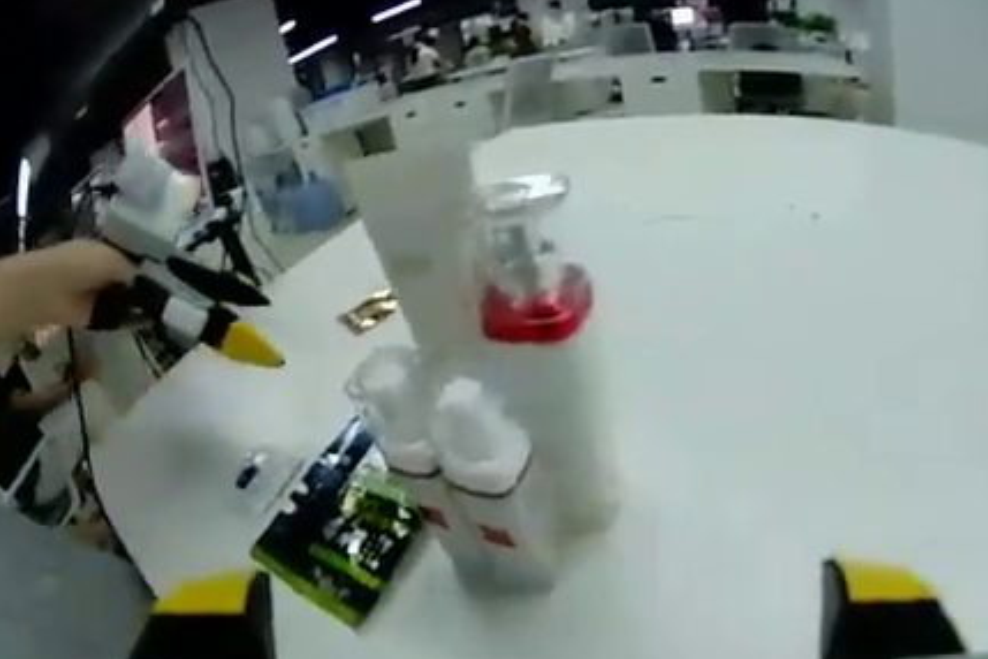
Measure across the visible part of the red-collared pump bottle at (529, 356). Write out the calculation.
Real span ≈ 4.1 cm
Edge pixels: (485, 362), (597, 349)
Span in pixels = √((597 − 485)² + (362 − 349)²) = 113 px
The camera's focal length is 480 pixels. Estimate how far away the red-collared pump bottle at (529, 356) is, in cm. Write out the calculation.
Depth = focal length × real span / span in pixels = 480 × 4.1 / 113 = 17.4 cm
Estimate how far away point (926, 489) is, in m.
0.192
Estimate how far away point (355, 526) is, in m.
0.257
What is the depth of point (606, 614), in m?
0.195
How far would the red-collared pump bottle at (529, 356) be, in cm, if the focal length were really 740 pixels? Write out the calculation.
Depth = focal length × real span / span in pixels = 740 × 4.1 / 113 = 26.8 cm
